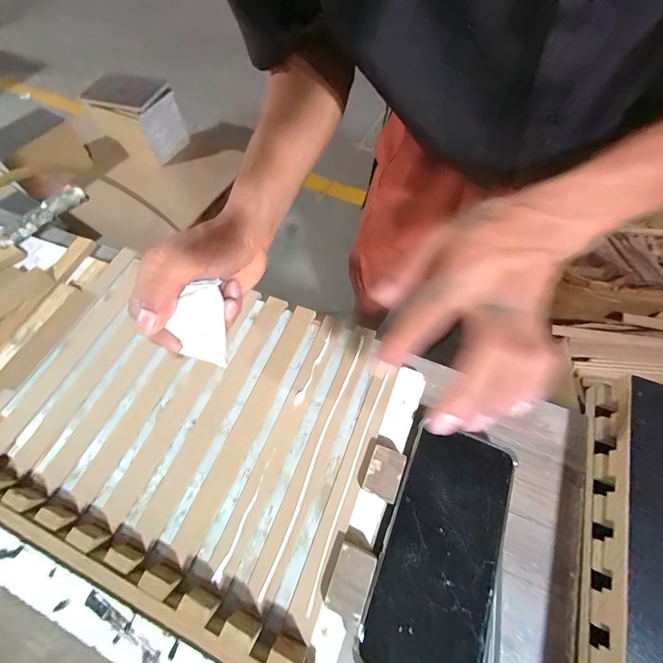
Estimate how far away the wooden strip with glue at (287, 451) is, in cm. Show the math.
Endpoints: (344, 326), (232, 609)
Physical span ≈ 26.0 cm
Span in the image = √((344 - 232)² + (609 - 326)²) = 304 px
Focal length ≈ 310 px
Depth = focal length · physical span / span in the image = 310 · 26.0 / 304 = 26.5 cm
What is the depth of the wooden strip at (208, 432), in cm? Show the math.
Endpoints: (271, 298), (142, 539)
Physical span ≈ 24.1 cm
Span in the image = √((271 - 142)² + (539 - 298)²) = 273 px
Depth = focal length · physical span / span in the image = 310 · 24.1 / 273 = 27.4 cm
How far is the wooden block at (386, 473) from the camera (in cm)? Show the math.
Endpoints: (392, 448), (377, 495)
Physical span ≈ 3.8 cm
Span in the image = √((392 - 377)² + (495 - 448)²) = 49 px
Depth = focal length · physical span / span in the image = 310 · 3.8 / 49 = 24.0 cm
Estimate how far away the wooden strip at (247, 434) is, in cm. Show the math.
Endpoints: (311, 311), (176, 556)
Physical span ≈ 24.3 cm
Span in the image = √((311 - 176)² + (556 - 311)²) = 280 px
Depth = focal length · physical span / span in the image = 310 · 24.3 / 280 = 26.9 cm
